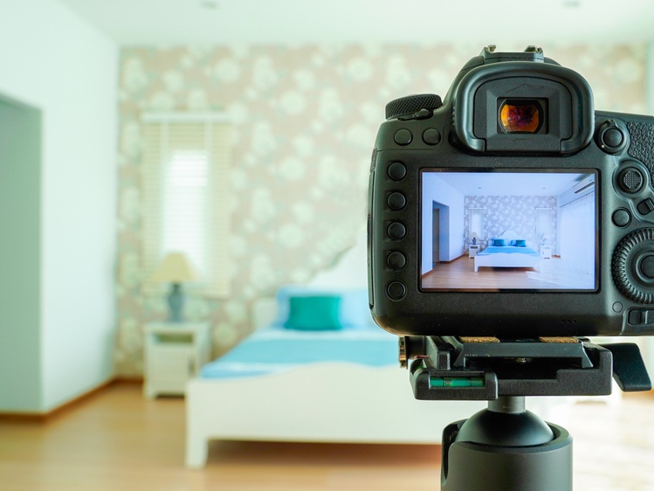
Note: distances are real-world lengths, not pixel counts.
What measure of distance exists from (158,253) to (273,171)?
102 centimetres

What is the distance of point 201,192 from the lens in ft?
12.8

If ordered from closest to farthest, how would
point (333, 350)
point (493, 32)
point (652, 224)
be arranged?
1. point (652, 224)
2. point (333, 350)
3. point (493, 32)

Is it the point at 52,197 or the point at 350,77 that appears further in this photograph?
the point at 350,77

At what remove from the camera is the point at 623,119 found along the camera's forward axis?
0.65 m

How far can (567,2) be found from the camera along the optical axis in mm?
3031

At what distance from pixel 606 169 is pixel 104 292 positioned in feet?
12.4

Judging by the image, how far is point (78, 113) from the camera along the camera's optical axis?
11.5 ft

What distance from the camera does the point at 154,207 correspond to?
12.9 ft

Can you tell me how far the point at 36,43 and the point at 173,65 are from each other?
1019 mm

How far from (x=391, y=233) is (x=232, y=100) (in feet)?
11.5

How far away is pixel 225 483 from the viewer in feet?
7.53

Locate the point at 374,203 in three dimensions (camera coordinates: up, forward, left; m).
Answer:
(0.05, 0.65, -0.06)

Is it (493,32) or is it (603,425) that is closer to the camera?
(603,425)

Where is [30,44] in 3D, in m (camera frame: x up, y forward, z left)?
(1.10, 3.03, 1.62)

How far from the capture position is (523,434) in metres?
0.63

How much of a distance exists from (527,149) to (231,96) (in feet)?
11.6

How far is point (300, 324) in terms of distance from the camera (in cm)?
346

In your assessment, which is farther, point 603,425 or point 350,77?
point 350,77

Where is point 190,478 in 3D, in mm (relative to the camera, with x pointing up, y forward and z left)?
(-999, 2355, 584)

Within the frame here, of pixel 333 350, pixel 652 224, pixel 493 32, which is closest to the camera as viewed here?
pixel 652 224

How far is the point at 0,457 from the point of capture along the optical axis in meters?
2.64

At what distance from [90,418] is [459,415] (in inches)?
85.5
